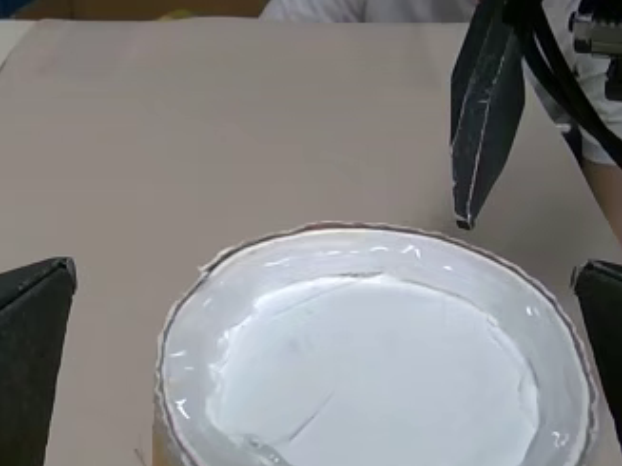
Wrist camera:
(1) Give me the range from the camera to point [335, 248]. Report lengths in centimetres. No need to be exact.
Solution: Point [335, 248] has a depth from the camera of 10 cm.
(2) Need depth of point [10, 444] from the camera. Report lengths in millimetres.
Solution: Point [10, 444] appears at a camera distance of 76 mm.
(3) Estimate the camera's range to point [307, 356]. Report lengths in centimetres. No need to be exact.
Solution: Point [307, 356] lies at roughly 9 cm from the camera.
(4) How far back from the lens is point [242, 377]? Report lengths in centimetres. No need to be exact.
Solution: From the viewpoint of this photo, point [242, 377] is 8 cm away.
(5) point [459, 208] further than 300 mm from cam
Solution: no
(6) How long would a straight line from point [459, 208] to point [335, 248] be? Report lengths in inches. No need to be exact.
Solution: distance from point [459, 208] to point [335, 248] is roughly 3 in
